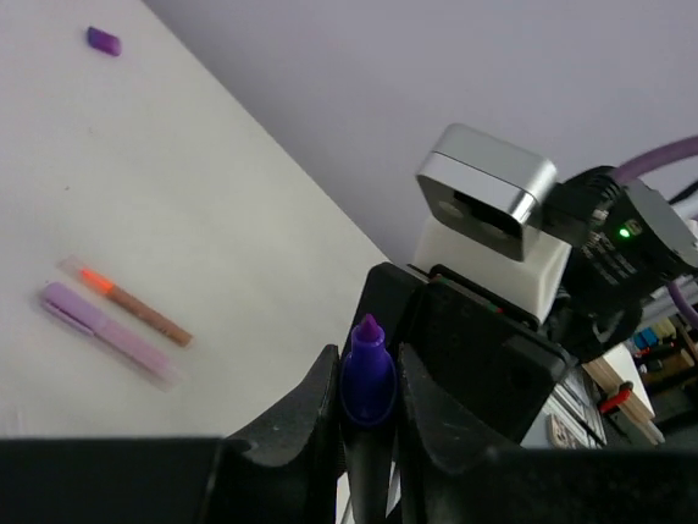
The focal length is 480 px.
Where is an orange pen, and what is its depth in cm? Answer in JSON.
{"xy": [71, 265], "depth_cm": 37.7}
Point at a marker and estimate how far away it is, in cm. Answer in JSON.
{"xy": [367, 390], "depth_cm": 11.9}
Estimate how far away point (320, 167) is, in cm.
80.4
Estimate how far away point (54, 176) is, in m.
0.411
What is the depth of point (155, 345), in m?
0.393
